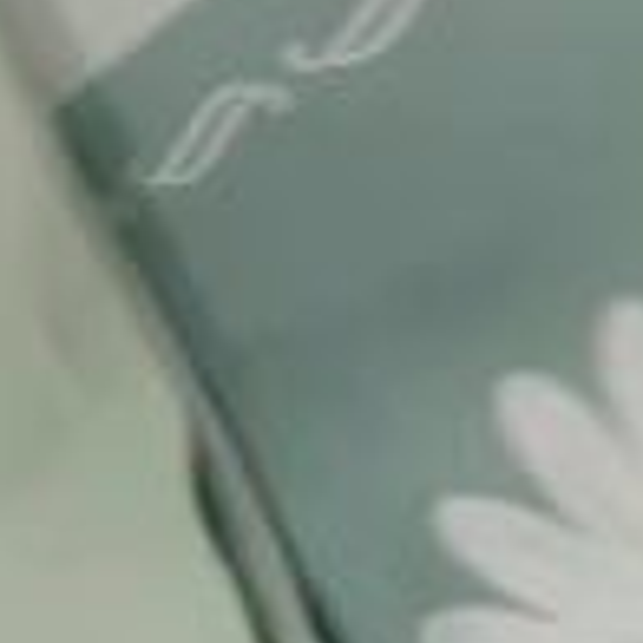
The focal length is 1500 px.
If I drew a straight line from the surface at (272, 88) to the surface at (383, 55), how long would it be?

approximately 2.0 cm

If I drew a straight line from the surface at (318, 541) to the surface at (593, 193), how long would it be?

approximately 7.6 cm

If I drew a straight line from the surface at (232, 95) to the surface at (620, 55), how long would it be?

approximately 6.3 cm

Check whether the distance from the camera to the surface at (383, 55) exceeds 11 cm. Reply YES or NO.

YES

